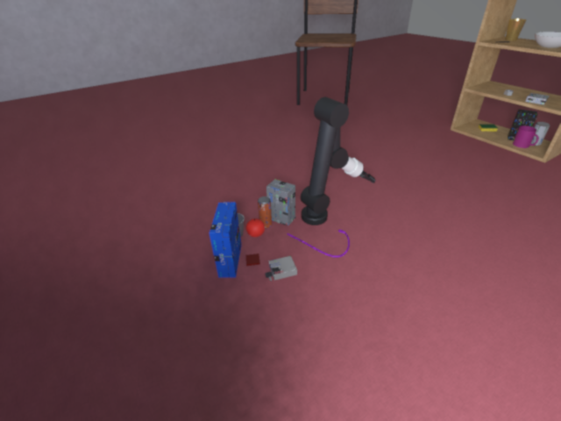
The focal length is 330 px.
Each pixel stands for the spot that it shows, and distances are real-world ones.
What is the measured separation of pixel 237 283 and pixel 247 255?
0.439 feet

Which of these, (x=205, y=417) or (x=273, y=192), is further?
(x=273, y=192)

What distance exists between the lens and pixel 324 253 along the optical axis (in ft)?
4.101

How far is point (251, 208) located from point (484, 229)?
996 mm

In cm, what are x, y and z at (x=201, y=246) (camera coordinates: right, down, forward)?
(-31.9, 14.6, 130.9)

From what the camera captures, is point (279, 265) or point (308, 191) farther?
point (308, 191)

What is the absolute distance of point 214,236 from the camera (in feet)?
3.465

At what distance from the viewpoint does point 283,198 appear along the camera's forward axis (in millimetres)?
1324

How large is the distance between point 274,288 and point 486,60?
1929 millimetres

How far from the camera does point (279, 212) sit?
1.382 m

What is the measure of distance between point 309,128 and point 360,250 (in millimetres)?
1226

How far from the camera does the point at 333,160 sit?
129.7cm

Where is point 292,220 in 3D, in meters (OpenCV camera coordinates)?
(0.052, 0.044, 1.419)

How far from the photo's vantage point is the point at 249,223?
1.316 m

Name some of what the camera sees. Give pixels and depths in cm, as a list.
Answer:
- box (282, 267): 116.4 cm
- can (265, 210): 133.2 cm

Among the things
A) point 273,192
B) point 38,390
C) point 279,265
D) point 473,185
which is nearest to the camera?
point 38,390

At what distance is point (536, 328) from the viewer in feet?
3.195

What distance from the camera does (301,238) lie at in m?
1.334
